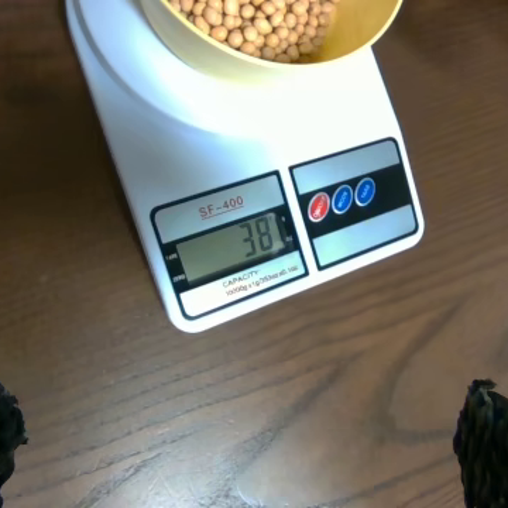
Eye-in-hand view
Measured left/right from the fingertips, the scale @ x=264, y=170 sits 11 millimetres to the right.
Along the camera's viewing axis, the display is 223 millimetres out.
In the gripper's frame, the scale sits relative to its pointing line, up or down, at 10 millimetres up.
